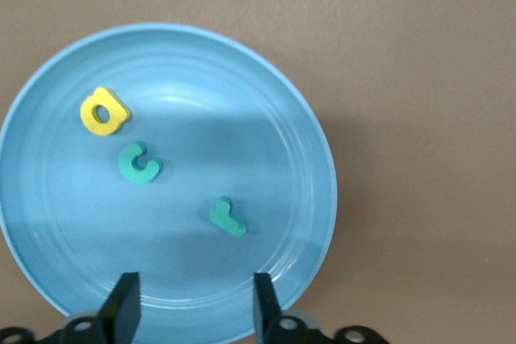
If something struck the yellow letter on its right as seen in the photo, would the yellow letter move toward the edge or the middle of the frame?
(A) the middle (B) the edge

B

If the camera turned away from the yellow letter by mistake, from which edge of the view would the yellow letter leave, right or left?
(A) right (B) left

B

